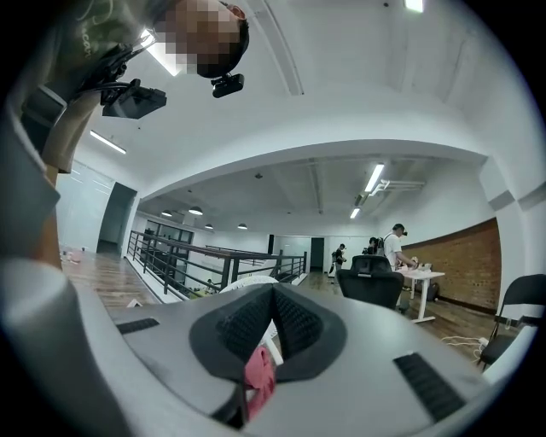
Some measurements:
| the spot at (255, 143) z-depth | 1.50 meters |
| dist the spot at (341, 174) to the spot at (357, 182) | 0.69 meters |
| the spot at (357, 171) z distance from camera | 3.04 meters |
